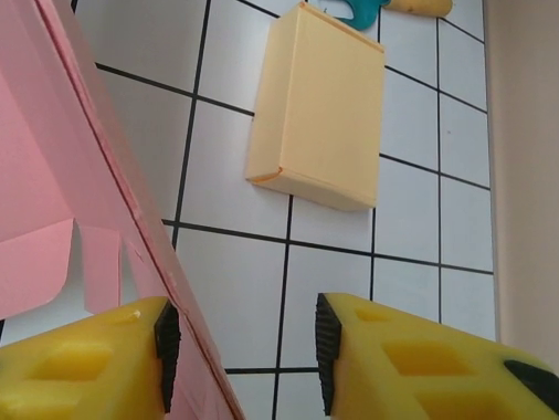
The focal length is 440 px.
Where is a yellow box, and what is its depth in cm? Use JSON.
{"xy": [316, 133], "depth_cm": 34.3}
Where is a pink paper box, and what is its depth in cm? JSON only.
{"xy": [9, 154], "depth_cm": 24.3}
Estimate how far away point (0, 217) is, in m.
0.242
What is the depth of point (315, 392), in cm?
35.2
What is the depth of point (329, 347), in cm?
8.4
